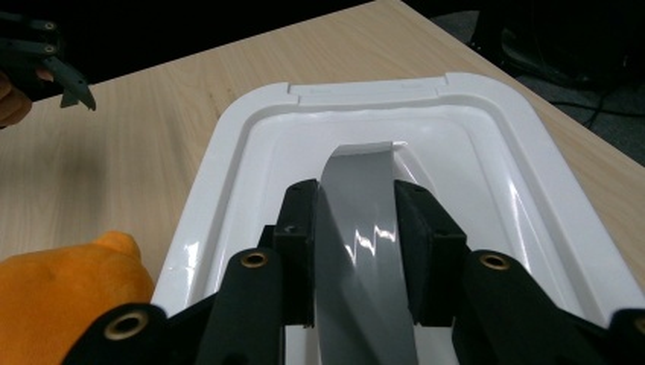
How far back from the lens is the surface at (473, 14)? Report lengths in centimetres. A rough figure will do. 171 cm
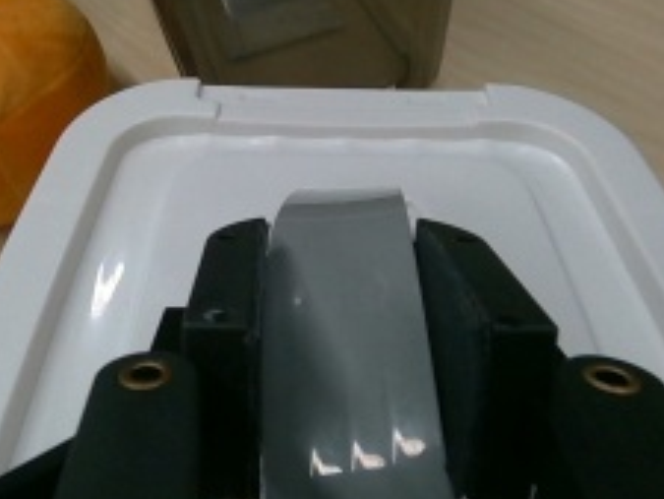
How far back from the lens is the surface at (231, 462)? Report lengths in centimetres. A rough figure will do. 8 cm
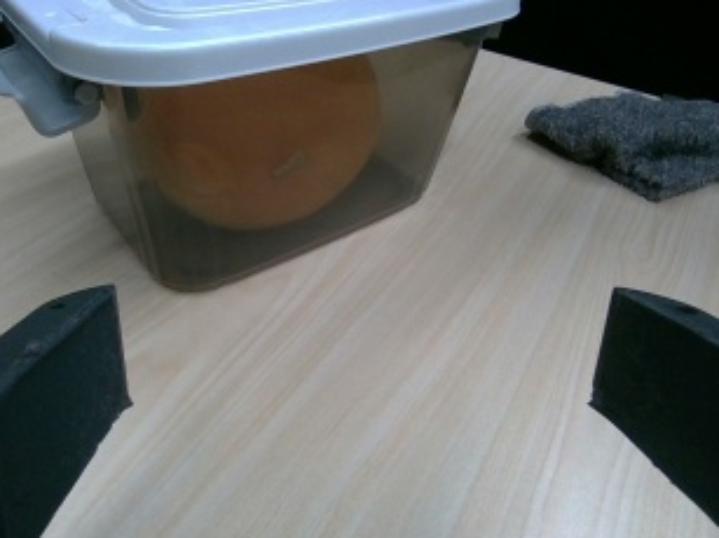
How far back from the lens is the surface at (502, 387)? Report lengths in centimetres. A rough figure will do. 24 cm
